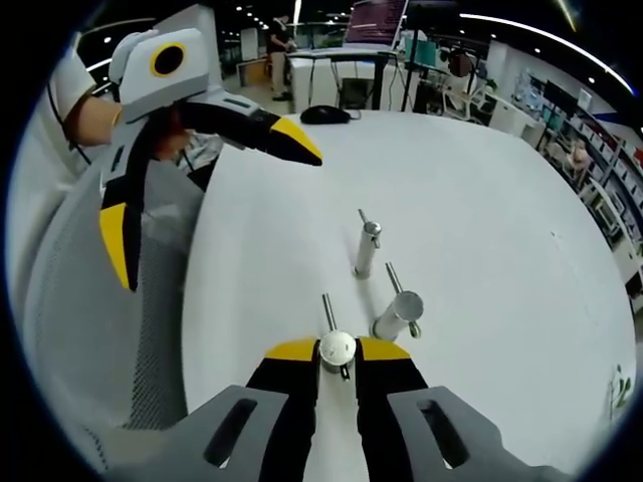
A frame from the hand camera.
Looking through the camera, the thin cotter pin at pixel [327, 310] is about 17.6 cm away.
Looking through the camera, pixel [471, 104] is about 230.6 cm away.
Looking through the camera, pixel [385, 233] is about 23.0 cm away.
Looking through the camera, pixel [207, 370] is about 13.8 cm away.
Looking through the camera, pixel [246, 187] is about 27.7 cm away.
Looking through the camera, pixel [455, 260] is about 21.0 cm away.
